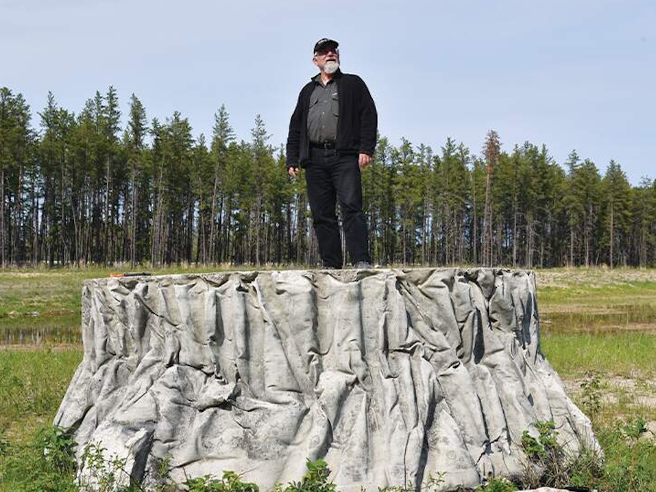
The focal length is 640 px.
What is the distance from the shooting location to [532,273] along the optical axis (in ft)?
21.0

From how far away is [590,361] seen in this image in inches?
526

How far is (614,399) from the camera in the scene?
10165mm

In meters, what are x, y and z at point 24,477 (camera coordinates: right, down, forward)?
(-2.76, 2.10, 5.73)

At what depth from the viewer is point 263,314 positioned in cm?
541

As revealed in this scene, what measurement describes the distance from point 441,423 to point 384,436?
0.49m

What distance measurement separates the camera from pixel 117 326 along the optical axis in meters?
6.03

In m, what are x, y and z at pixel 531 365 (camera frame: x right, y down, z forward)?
(1.97, 1.16, 6.20)

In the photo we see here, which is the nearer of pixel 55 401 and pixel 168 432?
pixel 168 432

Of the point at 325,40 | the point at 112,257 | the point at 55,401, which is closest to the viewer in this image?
the point at 325,40

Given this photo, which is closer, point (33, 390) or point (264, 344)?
point (264, 344)

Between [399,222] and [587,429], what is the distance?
7297 centimetres

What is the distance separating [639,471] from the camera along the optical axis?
18.2 feet

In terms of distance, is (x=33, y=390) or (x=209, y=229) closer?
(x=33, y=390)

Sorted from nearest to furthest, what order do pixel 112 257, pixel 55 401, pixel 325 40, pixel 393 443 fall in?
pixel 393 443 → pixel 325 40 → pixel 55 401 → pixel 112 257

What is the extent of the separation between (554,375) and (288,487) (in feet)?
10.1

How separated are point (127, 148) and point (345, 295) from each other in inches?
2558

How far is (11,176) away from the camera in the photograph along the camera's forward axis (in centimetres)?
6219

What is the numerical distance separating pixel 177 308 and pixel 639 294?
1597 inches

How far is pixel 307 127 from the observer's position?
6.51 metres

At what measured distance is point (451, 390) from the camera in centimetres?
543

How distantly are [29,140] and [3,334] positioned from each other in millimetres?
46252

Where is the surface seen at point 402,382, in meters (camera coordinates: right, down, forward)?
(0.62, 1.12, 5.26)
